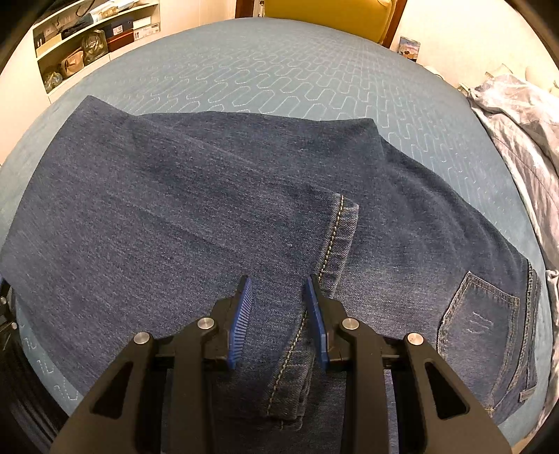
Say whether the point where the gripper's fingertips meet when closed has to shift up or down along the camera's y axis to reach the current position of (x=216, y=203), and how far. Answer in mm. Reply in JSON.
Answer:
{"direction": "up", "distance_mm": 55}

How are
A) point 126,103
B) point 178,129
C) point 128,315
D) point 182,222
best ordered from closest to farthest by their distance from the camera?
point 128,315 < point 182,222 < point 178,129 < point 126,103

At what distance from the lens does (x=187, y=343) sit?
6.2 cm

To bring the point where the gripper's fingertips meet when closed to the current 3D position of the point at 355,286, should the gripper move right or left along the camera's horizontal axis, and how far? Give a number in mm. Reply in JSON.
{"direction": "right", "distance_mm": 45}

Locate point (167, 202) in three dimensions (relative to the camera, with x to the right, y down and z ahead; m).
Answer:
(-0.079, -0.019, 0.133)

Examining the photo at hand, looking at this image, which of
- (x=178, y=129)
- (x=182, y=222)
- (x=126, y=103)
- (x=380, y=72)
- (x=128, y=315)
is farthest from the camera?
(x=380, y=72)

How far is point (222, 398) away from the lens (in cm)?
8.2

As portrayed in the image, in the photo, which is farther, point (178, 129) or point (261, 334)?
point (178, 129)

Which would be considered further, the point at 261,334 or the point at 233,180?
the point at 233,180

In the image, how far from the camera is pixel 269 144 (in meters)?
0.174

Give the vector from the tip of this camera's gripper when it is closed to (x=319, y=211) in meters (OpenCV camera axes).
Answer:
(0.024, -0.049, 0.013)

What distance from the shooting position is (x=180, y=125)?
17.4cm

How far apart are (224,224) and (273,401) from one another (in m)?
0.108

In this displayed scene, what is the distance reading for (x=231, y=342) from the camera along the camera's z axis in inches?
2.71

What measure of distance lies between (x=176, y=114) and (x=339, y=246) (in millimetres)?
205

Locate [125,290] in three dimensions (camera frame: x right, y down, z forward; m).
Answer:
(-0.096, 0.037, 0.102)

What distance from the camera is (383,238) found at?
141 millimetres

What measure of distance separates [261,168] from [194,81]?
9.60 inches

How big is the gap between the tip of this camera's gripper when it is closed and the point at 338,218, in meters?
0.059

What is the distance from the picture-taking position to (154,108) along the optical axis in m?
0.213

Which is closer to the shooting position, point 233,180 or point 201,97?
point 233,180

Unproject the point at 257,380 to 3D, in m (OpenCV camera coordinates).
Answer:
(-0.013, 0.077, 0.090)

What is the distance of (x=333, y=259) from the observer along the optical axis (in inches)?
5.05

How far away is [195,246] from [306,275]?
6.9 centimetres

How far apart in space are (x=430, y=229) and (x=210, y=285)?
0.571ft

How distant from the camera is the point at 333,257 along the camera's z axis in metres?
0.129
